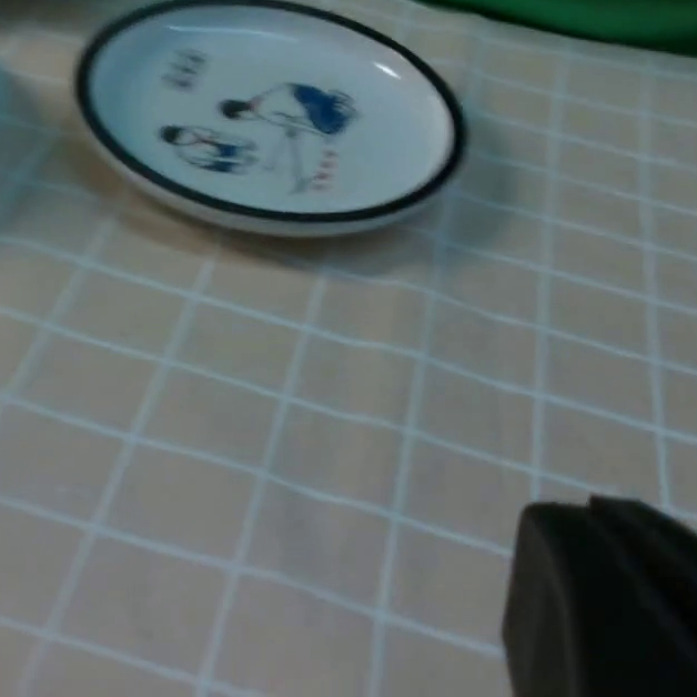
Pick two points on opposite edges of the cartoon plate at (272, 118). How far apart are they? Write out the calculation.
Real span ≈ 18.3 cm
Opposite edges: (75, 78), (460, 155)
Apparent span = √((460 - 75)² + (155 - 78)²) = 393 px
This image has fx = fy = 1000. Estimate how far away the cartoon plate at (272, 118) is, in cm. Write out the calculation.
Distance = focal length · real span / apparent span = 1000 · 18.3 / 393 = 46.6 cm
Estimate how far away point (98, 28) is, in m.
0.543
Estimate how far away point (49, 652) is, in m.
0.296
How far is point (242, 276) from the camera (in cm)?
42.5
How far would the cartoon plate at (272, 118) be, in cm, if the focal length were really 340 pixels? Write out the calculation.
Distance = focal length · real span / apparent span = 340 · 18.3 / 393 = 15.8 cm
